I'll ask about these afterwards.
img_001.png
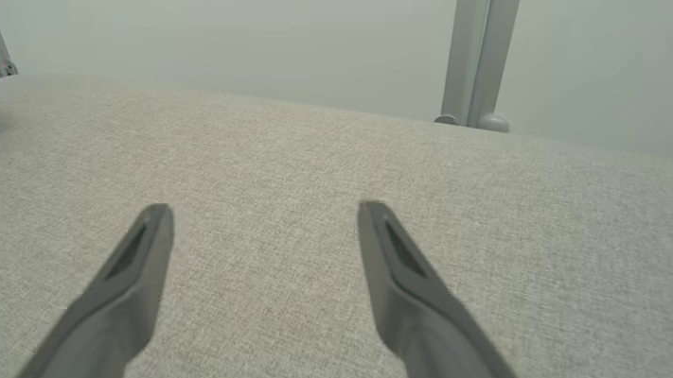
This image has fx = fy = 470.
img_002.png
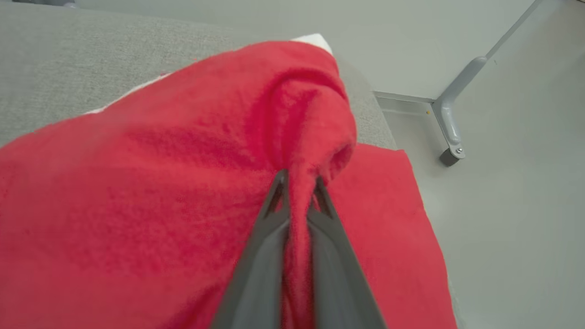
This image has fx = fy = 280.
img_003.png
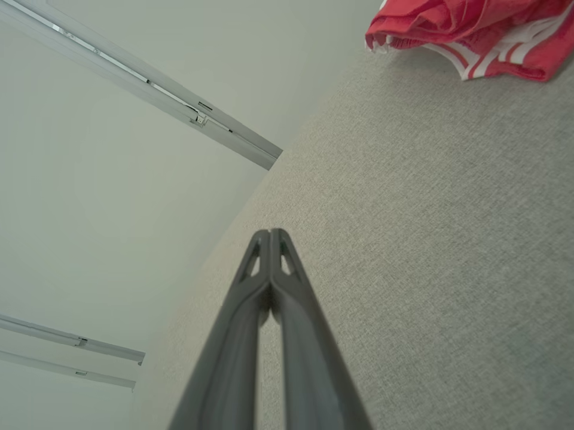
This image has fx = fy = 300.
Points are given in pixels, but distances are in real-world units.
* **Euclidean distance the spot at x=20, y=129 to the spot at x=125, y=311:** 71.0 centimetres
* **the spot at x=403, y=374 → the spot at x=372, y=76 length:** 29.7 centimetres
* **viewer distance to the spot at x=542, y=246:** 15.0 centimetres
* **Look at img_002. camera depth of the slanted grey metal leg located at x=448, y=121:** 81.4 centimetres
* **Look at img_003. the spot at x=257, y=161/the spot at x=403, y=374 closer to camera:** the spot at x=403, y=374
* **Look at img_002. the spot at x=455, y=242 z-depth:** 68.4 centimetres
